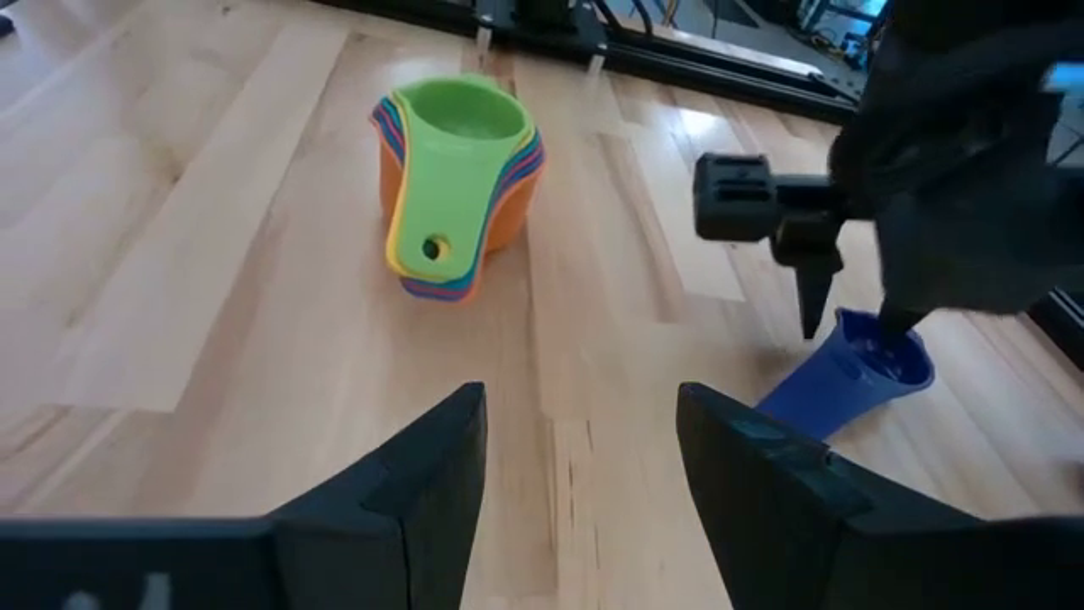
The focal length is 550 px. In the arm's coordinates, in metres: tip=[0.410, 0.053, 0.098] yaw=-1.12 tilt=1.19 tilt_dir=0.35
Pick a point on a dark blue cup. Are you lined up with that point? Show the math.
Dark blue cup: pixel (859, 371)
Where the gripper would land if lowered straight down: (490, 600)
Gap right in the image ≈ 0.179 m
Gap up in the image ≈ 0.115 m
Image right, in the arm's axes = (cos(yaw), sin(yaw)) = (cos(-1.12), sin(-1.12)) = (0.436, -0.900)
Image up, in the arm's axes = (-sin(yaw), cos(yaw)) = (0.900, 0.436)
Move = gap right · image right + gap up · image up = 0.179 · (0.436, -0.900) + 0.115 · (0.900, 0.436) = (0.182, -0.111) m
New position = tip + move = (0.410, 0.053) + (0.182, -0.111) = (0.592, -0.058) m
Distance to move = √(0.182² + (-0.111)²) = 0.213 m
Lined up (within 0.02 m)? 0.213 ≥ 0.02, so no
